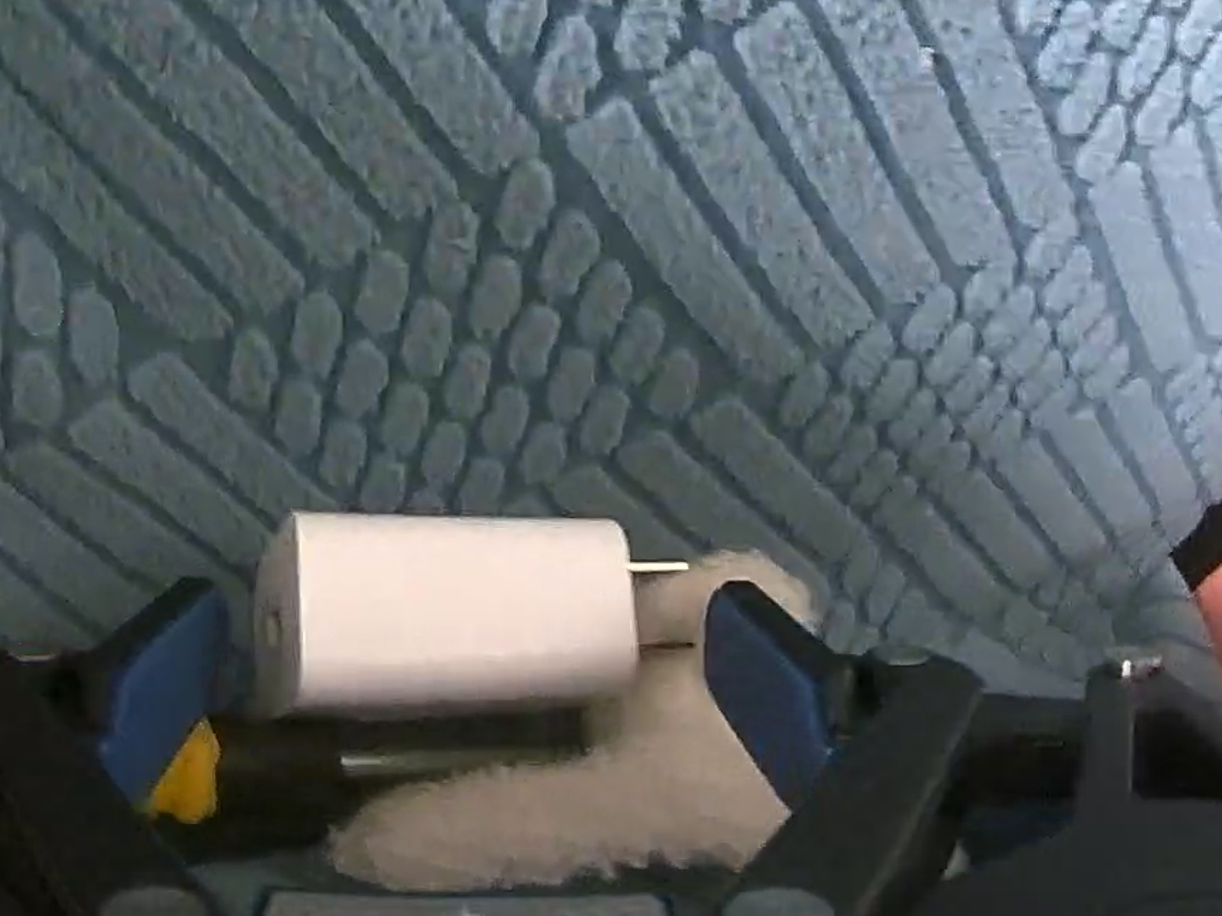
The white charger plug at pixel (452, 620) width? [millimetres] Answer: 27 mm
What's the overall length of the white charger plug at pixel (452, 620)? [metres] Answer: 0.055 m
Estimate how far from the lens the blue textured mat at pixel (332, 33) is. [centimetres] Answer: 11.2 cm
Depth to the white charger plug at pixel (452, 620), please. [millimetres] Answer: 139 mm
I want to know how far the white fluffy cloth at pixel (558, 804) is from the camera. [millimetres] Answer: 147 mm
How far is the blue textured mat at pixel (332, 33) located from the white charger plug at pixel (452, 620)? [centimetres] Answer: 7.6 cm
